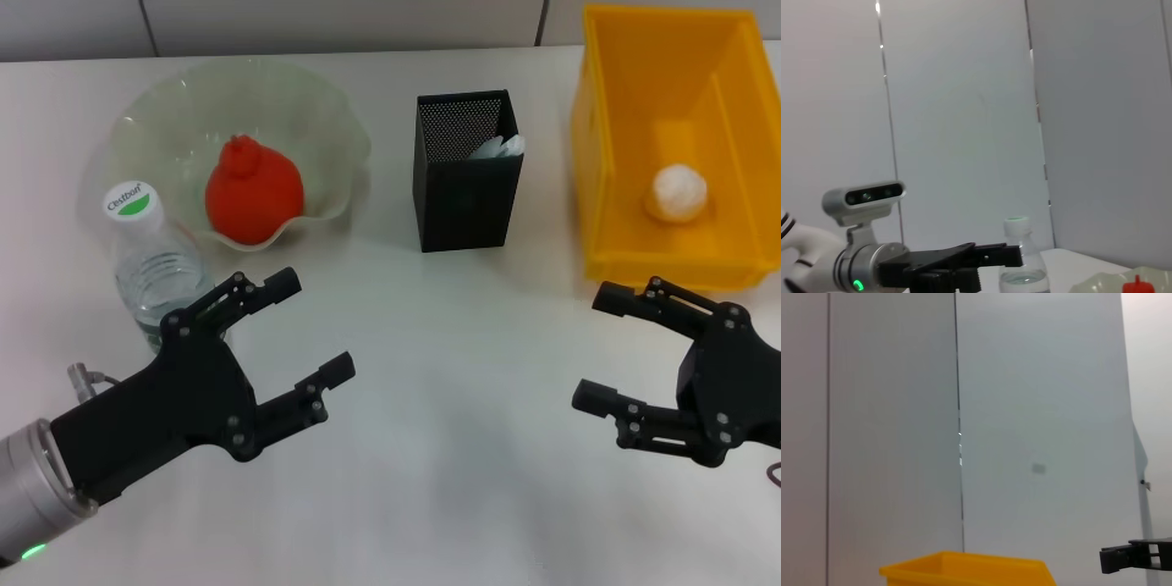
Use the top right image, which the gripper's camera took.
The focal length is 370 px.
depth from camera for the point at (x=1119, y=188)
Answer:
791 mm
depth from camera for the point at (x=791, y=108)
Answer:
804 mm
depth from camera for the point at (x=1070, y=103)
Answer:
900 mm
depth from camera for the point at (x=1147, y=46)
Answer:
699 mm
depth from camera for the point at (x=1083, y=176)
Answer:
886 mm
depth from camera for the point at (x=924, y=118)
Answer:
903 mm
